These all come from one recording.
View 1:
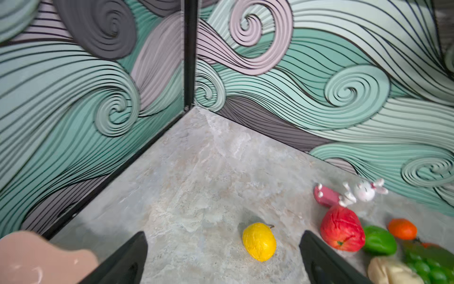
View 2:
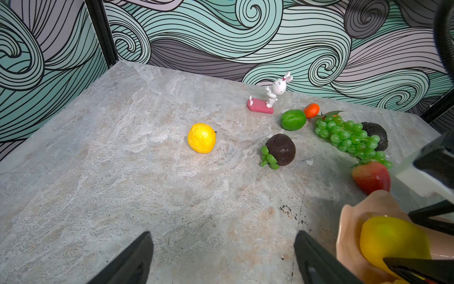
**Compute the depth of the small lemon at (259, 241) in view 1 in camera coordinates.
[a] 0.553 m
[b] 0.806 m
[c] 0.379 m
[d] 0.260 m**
d

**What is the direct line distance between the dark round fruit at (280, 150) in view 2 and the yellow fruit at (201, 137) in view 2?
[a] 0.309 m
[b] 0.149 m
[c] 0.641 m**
b

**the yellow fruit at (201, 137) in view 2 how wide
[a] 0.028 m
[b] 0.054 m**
b

